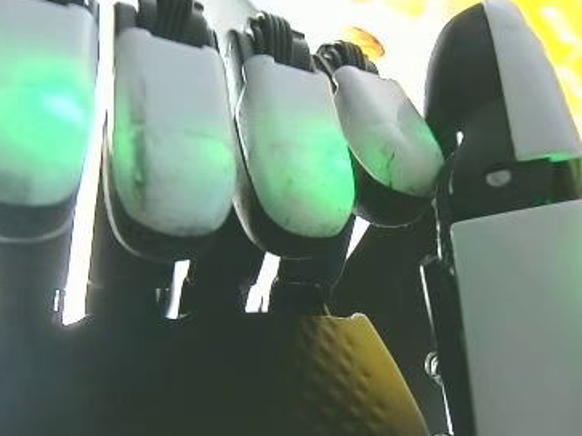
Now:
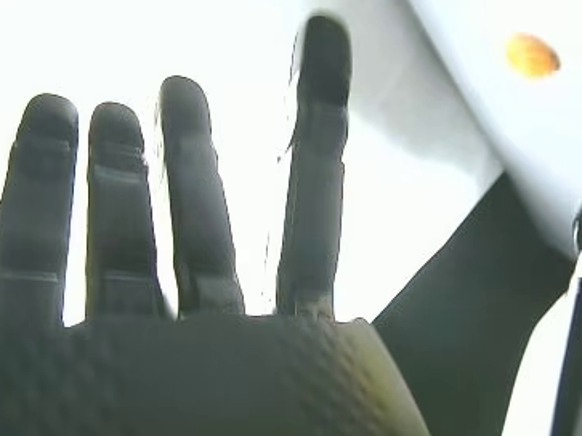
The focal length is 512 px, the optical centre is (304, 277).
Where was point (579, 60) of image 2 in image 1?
[397, 38]
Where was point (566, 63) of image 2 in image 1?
[391, 44]
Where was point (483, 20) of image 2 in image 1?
[329, 25]
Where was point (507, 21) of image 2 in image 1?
[342, 20]
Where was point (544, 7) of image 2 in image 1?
out of view
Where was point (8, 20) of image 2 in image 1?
out of view
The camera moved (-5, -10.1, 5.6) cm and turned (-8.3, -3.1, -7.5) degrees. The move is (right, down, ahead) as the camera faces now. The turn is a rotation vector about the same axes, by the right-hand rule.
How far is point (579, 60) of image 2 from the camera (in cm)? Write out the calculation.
Match in image 1: (397, 38)
Lens distortion: too large to triangulate
Depth ~ 32.1 cm
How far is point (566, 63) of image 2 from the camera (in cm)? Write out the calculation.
Match in image 1: (391, 44)
Lens distortion: too large to triangulate
Depth ~ 33.6 cm
